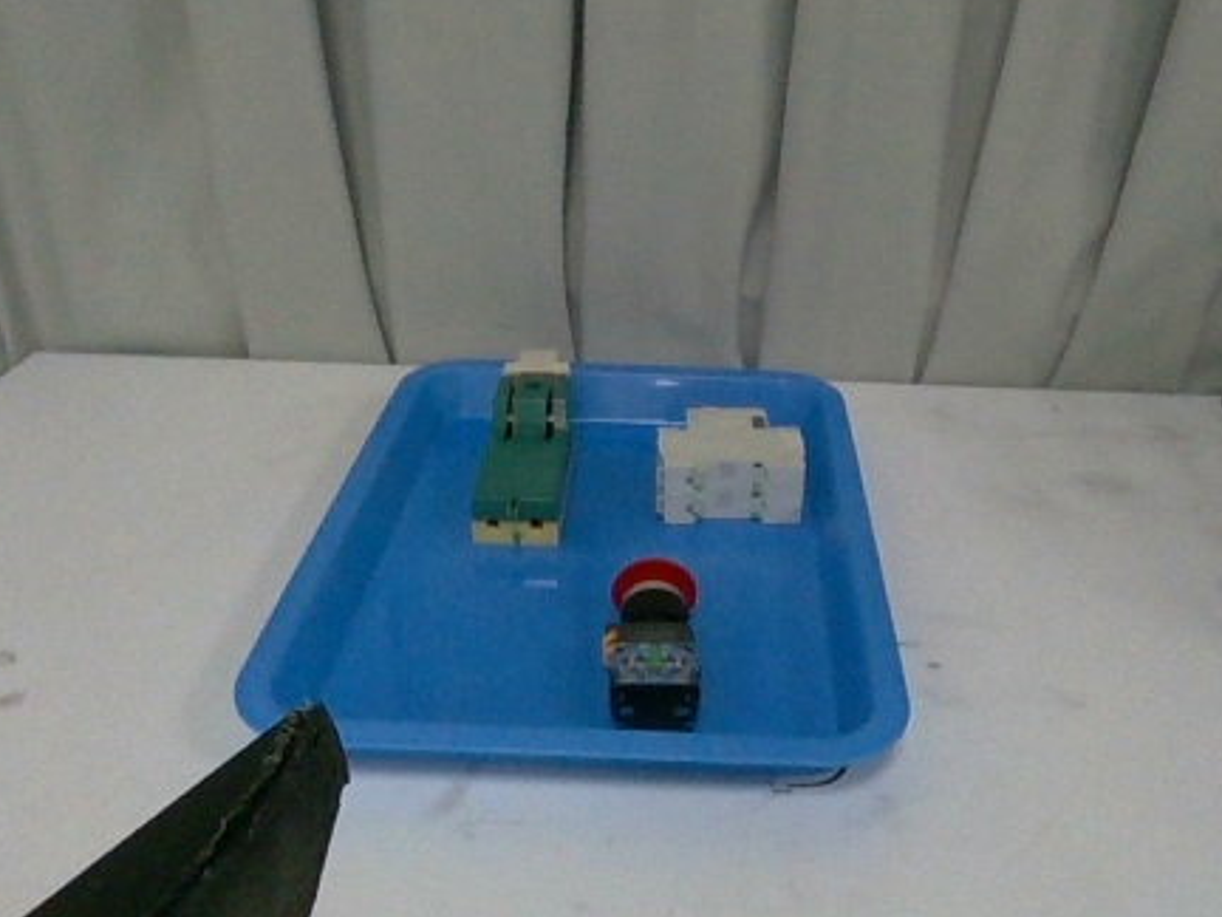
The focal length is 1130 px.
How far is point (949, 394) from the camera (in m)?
0.739
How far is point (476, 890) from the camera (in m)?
0.396
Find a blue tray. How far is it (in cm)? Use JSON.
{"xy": [428, 641], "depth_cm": 50.8}
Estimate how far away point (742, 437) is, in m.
0.598
